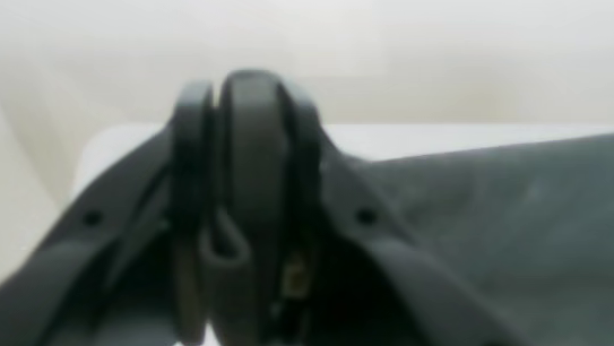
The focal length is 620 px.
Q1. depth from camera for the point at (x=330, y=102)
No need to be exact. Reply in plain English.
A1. That's 742 mm.

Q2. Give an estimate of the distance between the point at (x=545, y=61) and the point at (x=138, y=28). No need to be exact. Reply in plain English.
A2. Close to 443 mm.

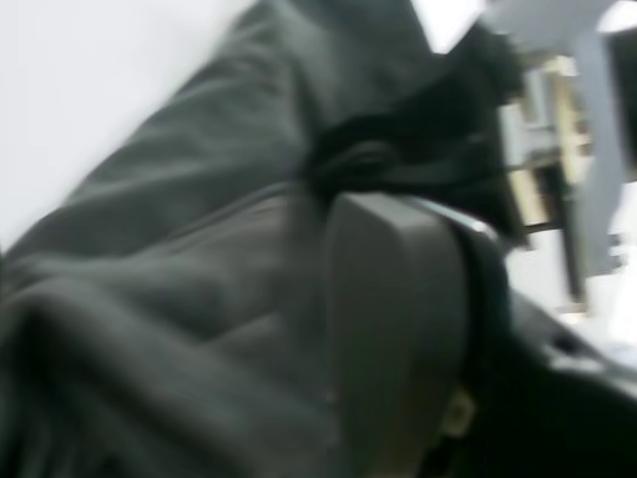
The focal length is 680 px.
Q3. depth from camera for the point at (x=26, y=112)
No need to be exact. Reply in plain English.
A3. That's 248 mm.

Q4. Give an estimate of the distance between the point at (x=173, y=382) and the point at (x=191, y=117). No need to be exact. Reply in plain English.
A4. Close to 117 mm.

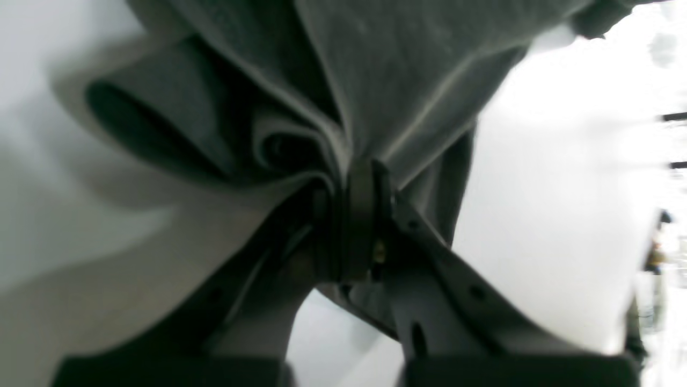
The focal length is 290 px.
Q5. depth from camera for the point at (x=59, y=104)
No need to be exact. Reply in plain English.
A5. That's 78 mm.

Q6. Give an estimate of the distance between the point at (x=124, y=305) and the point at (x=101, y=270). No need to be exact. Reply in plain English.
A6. Close to 13 mm.

